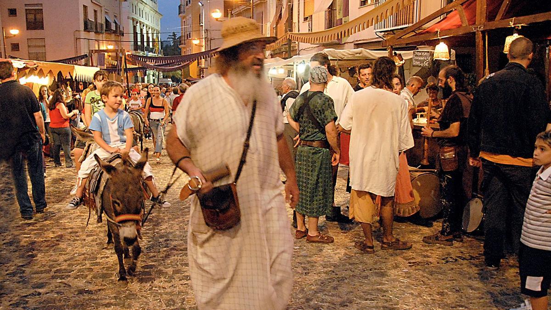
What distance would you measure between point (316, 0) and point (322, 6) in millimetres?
1642

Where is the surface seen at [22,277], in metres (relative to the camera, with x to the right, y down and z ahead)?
(-2.79, 1.35, 5.32)

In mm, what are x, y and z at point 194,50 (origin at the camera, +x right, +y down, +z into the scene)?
(-12666, -16455, 75938)

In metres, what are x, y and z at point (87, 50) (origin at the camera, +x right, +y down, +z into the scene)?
(-19.52, -10.85, 50.28)

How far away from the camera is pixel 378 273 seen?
17.3 ft

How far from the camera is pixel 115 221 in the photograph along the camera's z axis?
4.84 m

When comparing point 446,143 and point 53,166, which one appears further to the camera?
point 53,166

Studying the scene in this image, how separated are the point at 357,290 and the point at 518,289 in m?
1.58

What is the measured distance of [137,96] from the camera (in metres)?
16.3

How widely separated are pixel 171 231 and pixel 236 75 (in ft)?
15.5

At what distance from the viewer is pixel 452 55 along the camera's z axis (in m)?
11.4

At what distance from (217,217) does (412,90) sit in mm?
6425

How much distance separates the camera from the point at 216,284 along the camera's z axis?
2730 millimetres

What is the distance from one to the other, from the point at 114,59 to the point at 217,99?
60.7 meters

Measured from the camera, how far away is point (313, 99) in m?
5.95

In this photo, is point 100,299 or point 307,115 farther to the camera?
point 307,115

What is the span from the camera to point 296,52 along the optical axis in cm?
3272

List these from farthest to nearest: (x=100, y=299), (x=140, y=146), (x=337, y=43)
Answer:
(x=337, y=43) > (x=140, y=146) > (x=100, y=299)

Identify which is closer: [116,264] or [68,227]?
[116,264]

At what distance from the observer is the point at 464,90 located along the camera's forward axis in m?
5.99

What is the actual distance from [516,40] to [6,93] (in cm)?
683

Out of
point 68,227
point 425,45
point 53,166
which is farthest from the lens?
point 53,166

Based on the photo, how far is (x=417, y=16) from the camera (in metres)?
17.7
